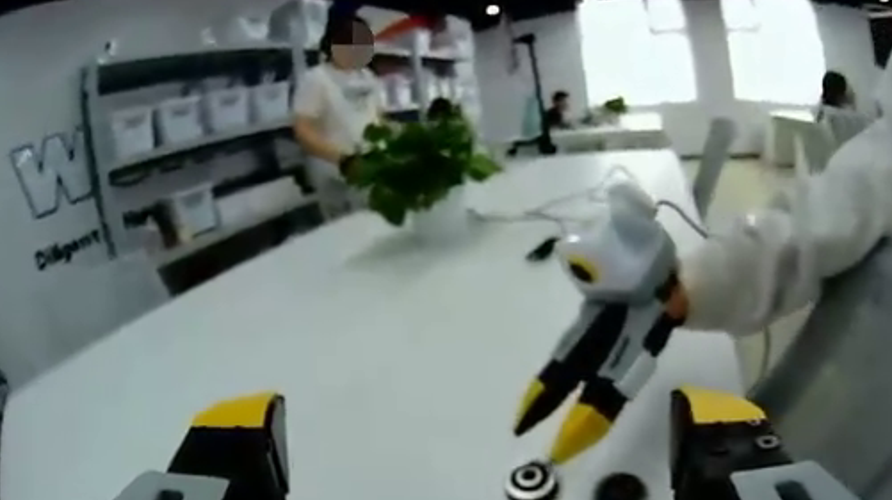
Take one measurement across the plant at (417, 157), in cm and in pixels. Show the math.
Real size ~ 28.5 cm
Edge pixels: (361, 188), (471, 129)
Apparent size = sqrt((471 - 361)**2 + (188 - 129)**2) = 125 px
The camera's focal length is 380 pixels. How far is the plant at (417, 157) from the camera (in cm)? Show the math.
Distance = focal length * real size / apparent size = 380 * 28.5 / 125 = 86.6 cm
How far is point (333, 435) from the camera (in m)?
0.338
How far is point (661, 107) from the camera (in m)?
4.583
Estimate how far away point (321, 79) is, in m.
1.441
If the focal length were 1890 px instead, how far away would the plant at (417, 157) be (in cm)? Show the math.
Distance = focal length * real size / apparent size = 1890 * 28.5 / 125 = 430.9 cm
